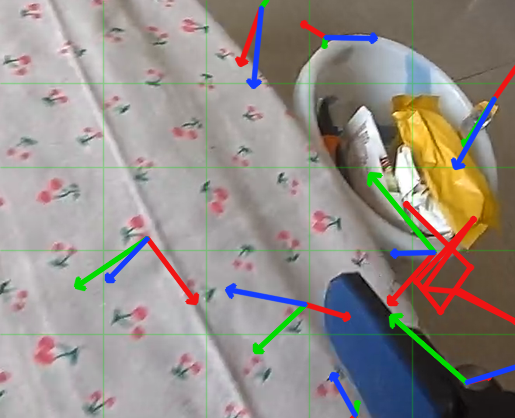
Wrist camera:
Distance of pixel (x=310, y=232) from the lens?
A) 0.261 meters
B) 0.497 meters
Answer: A)
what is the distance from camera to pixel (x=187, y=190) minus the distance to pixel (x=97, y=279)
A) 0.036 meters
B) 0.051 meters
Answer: A)
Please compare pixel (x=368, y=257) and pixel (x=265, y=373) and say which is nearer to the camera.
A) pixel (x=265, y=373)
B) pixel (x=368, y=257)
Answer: A)
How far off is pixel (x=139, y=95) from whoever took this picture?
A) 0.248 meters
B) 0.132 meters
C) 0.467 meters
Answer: A)
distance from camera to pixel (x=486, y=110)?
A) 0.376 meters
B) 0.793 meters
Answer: A)
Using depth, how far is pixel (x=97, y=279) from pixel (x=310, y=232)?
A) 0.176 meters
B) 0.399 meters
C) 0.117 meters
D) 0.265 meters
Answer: C)
